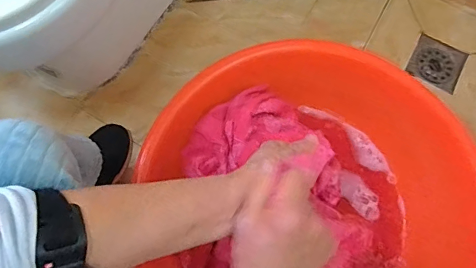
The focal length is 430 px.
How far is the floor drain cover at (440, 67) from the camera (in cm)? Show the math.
Opposite edges: (412, 53), (460, 75)
Real span ≈ 10.8 cm
Apparent span = √((460 − 412)² + (75 − 53)²) = 53 px
Depth = focal length × real span / apparent span = 430 × 10.8 / 53 = 87.6 cm
